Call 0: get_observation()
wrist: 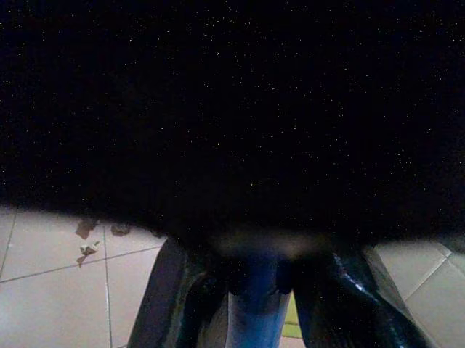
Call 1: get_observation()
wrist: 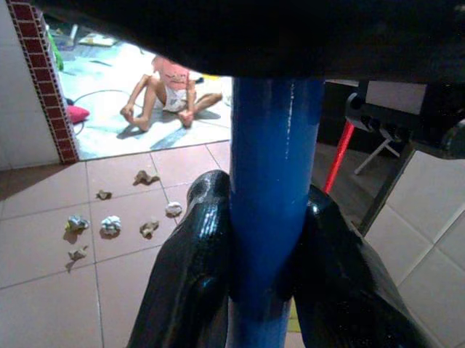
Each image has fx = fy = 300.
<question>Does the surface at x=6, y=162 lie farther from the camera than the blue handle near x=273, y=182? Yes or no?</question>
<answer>Yes.</answer>
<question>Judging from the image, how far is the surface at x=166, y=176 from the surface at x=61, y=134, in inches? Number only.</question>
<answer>16.9</answer>
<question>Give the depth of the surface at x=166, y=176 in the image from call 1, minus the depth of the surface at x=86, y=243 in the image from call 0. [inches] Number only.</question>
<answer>11.2</answer>
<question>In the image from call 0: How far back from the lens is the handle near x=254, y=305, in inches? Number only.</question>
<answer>3.0</answer>
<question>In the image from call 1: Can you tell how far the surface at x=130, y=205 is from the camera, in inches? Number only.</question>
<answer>42.1</answer>
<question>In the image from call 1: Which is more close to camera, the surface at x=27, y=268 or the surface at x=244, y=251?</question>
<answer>surface at x=244, y=251</answer>
